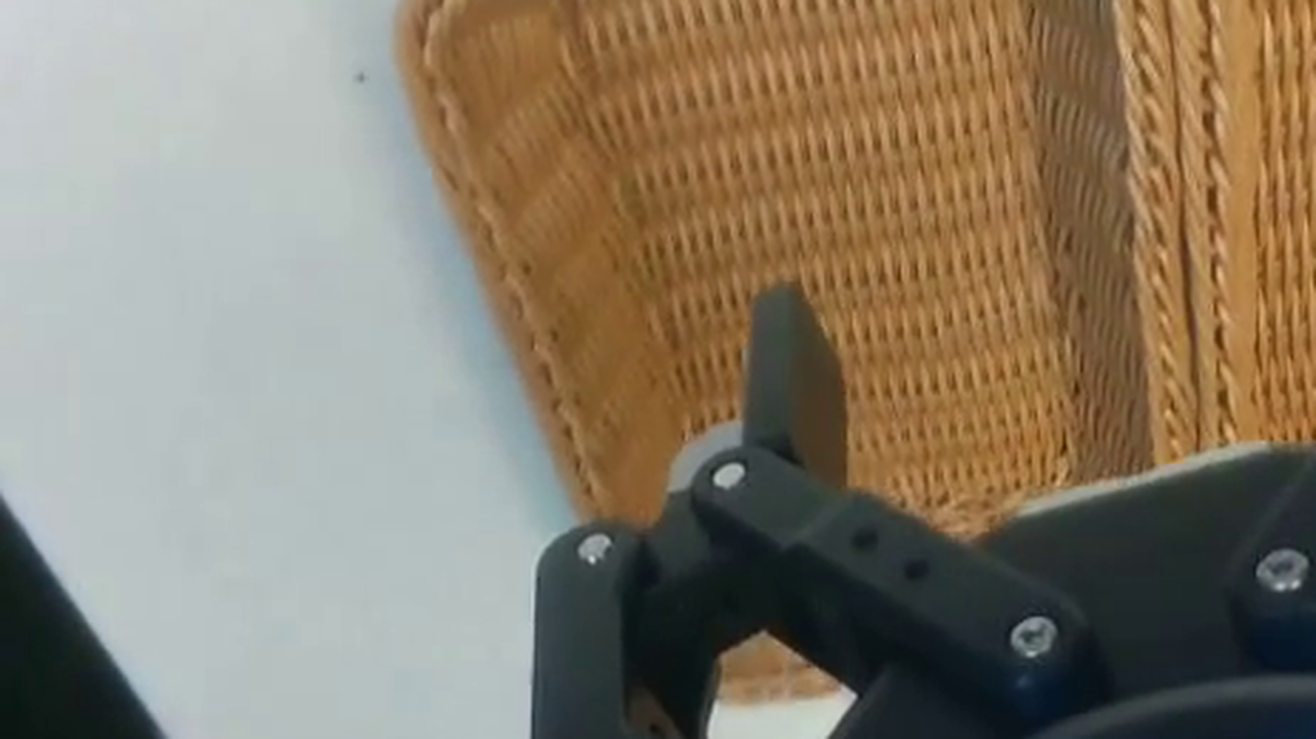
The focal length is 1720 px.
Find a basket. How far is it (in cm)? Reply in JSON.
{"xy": [871, 83], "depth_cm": 51.2}
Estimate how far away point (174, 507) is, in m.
0.621
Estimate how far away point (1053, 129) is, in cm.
51.5
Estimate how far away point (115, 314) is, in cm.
56.3
